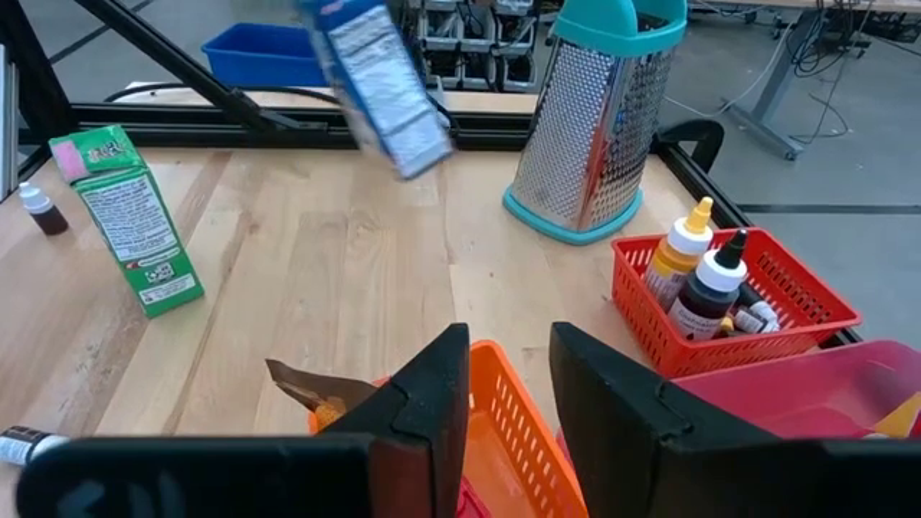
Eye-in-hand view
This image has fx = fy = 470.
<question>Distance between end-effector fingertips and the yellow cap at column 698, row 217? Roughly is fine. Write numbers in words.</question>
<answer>Twenty-seven centimetres</answer>
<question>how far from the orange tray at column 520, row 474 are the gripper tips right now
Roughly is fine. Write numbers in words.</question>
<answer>Twenty centimetres</answer>
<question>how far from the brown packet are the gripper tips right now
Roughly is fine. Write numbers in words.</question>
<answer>Twelve centimetres</answer>
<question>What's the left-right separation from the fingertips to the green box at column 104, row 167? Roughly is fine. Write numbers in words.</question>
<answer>Left by twenty-four centimetres</answer>
